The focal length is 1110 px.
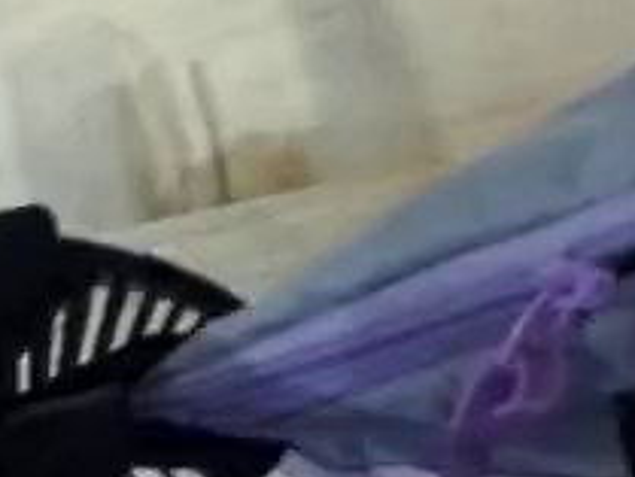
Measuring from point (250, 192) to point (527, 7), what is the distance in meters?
0.106

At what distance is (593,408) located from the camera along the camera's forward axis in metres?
0.208

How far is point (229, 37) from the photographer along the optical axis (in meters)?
0.344

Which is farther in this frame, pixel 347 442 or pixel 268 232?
pixel 268 232

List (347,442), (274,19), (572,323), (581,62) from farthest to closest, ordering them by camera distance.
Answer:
(274,19)
(581,62)
(347,442)
(572,323)

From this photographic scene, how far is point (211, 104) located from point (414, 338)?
0.542 ft

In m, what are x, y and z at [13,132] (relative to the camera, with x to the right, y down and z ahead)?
(-0.110, -0.038, 0.415)

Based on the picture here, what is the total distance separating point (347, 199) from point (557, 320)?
0.134 meters

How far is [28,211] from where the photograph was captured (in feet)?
0.775

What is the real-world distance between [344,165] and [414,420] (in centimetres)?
12.6

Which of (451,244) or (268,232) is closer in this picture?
(451,244)

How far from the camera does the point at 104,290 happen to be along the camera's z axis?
0.256 meters

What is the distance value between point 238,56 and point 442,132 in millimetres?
76

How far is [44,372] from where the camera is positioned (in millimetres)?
240

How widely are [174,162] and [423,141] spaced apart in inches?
3.79

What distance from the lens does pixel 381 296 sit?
0.679ft

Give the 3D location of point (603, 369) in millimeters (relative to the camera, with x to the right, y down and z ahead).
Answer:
(53, 24, 204)

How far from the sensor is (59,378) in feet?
0.790

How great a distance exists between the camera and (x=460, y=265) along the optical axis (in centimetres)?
20.3

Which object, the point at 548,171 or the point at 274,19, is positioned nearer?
the point at 548,171

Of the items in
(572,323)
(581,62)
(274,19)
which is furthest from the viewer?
(274,19)

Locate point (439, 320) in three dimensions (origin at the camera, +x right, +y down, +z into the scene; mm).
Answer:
(22, 15, 204)

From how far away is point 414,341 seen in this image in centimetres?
20.6
